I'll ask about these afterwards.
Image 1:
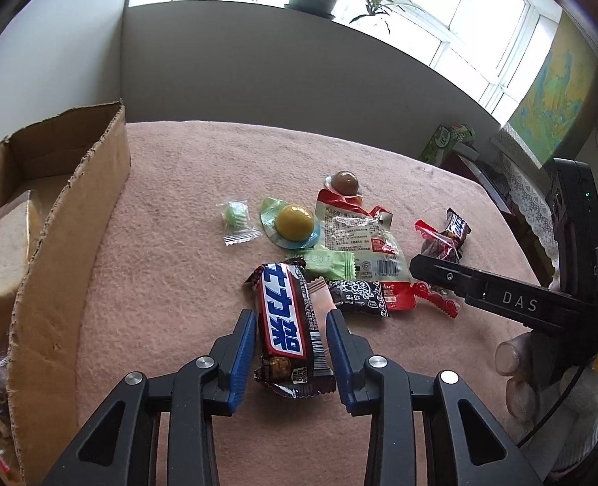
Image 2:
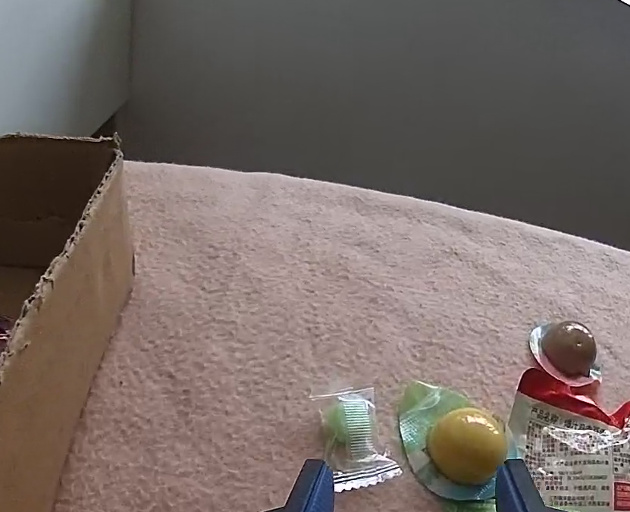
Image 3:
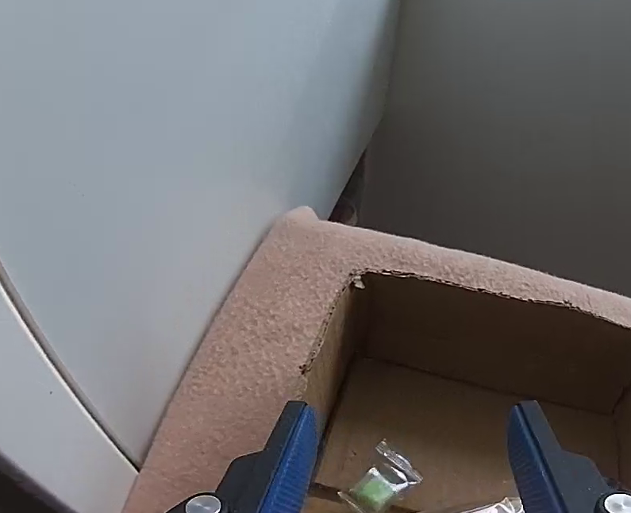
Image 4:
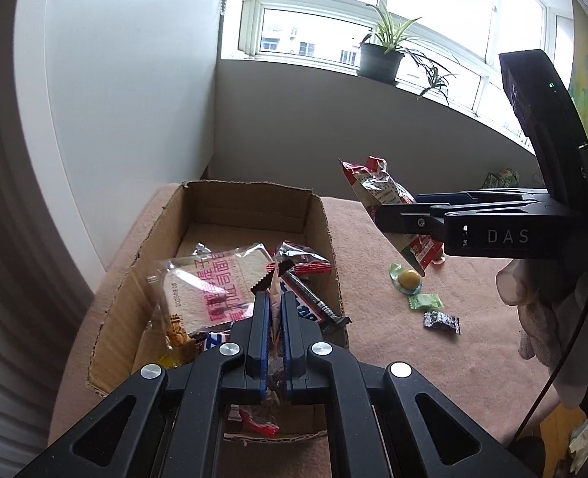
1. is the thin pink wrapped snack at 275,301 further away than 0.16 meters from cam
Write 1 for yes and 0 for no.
0
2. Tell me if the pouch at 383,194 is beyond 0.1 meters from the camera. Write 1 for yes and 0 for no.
1
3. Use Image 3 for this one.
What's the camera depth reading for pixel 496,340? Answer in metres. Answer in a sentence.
From the look of it, pixel 496,340 is 0.222 meters from the camera.
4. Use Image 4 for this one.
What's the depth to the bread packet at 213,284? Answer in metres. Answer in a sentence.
The bread packet at 213,284 lies at roughly 0.202 meters from the camera.
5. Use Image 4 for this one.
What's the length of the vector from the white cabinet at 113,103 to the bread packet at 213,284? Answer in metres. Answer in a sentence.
The white cabinet at 113,103 and the bread packet at 213,284 are 0.235 meters apart.
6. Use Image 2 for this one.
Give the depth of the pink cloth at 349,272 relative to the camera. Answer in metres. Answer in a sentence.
The pink cloth at 349,272 sits 0.218 meters from the camera.
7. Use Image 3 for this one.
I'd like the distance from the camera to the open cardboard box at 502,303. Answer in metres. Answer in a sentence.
From the look of it, the open cardboard box at 502,303 is 0.210 meters from the camera.
